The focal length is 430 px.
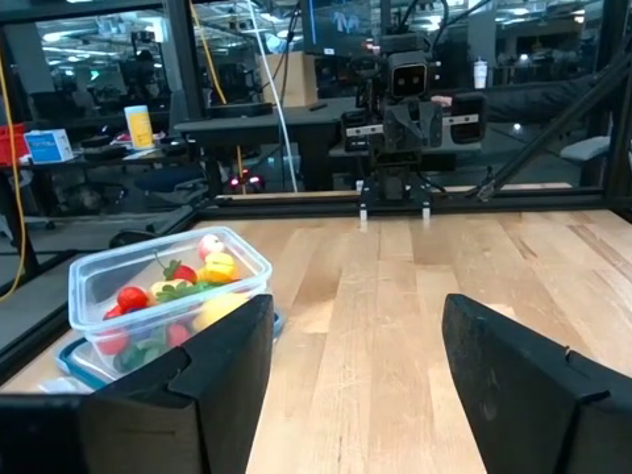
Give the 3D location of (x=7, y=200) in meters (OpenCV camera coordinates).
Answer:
(-1.780, -0.208, 2.469)

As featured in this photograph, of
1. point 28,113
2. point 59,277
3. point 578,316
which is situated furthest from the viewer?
point 28,113

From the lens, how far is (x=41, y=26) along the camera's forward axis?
3151 millimetres

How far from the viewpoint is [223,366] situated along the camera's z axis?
0.069 meters

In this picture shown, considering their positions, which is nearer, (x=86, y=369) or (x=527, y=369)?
(x=527, y=369)

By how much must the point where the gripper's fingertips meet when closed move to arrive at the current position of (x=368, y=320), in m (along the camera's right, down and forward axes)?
(0.041, 0.065, 0.325)

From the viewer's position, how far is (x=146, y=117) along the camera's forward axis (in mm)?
2125

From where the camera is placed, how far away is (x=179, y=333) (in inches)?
14.18

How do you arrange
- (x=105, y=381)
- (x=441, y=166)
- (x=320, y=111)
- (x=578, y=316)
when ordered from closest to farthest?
(x=105, y=381) < (x=578, y=316) < (x=441, y=166) < (x=320, y=111)

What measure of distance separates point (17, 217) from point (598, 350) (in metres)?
2.926

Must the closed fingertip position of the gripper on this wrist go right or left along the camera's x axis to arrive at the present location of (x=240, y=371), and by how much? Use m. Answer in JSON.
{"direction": "left", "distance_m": 0.026}

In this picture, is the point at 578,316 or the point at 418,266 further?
the point at 418,266

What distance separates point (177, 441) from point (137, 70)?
3704 mm

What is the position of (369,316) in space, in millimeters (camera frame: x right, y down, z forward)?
(55, 82, 439)

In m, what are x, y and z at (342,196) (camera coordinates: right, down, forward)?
(0.051, -0.075, 0.803)

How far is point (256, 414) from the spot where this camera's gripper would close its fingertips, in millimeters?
35

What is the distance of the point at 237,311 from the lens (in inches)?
3.74

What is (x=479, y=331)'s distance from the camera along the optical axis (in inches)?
3.35

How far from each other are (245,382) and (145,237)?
2.055ft

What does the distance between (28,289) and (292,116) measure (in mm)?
2288

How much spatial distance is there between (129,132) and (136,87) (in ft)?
4.619

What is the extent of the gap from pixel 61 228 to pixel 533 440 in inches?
160.15

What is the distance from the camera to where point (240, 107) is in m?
1.151

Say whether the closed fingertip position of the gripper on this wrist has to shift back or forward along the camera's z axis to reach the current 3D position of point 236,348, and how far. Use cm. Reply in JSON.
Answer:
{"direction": "back", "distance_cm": 3.3}

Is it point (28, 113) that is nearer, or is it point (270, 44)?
point (270, 44)

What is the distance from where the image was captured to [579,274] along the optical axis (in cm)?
48.7

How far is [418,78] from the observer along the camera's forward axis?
21.54 inches
